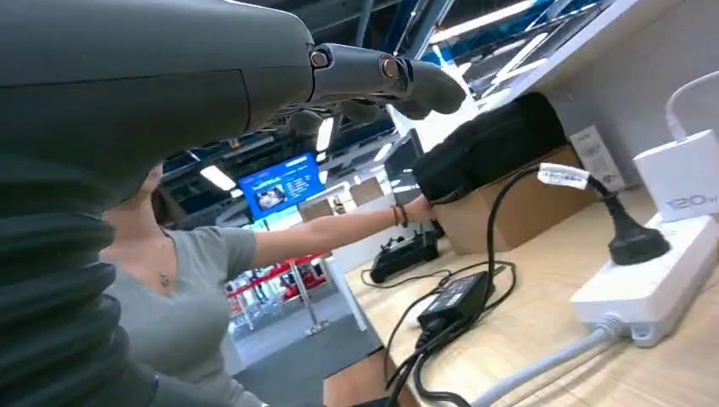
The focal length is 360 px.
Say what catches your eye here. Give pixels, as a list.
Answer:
- power strip (648, 284)
- white charger (683, 174)

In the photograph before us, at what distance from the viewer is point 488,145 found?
62.5 cm

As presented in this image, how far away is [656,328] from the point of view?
0.718 feet

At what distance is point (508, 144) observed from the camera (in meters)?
0.632

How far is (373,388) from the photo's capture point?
2.206 ft

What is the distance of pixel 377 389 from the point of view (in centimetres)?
66.4
